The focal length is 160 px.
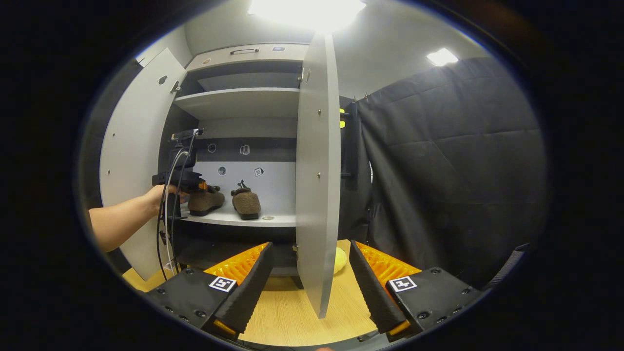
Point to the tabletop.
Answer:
(292, 312)

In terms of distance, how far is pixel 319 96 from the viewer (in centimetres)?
20.8

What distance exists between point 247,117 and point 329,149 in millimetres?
621

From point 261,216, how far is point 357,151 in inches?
36.39

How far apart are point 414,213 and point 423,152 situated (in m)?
0.396

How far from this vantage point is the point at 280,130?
662mm

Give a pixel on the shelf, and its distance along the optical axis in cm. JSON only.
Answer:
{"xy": [253, 220], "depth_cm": 41.6}

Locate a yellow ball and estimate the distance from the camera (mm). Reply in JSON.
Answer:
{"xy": [340, 259], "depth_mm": 548}

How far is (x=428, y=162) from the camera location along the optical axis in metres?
0.658

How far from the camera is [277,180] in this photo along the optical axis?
2.203 ft

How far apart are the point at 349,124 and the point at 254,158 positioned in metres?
0.851

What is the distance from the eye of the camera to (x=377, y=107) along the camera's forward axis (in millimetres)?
1000

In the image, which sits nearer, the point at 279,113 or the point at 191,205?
the point at 191,205

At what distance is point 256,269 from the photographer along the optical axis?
9.3 cm

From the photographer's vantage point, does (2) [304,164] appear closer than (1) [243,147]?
Yes

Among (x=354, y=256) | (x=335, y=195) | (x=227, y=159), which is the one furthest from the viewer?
(x=227, y=159)

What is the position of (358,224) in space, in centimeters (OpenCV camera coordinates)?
(34.3, 38.6, 110.5)

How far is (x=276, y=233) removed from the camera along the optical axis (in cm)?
64.2

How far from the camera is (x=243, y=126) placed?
62.6 cm

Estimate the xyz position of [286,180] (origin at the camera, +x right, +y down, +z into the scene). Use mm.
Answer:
(-117, 5, 680)
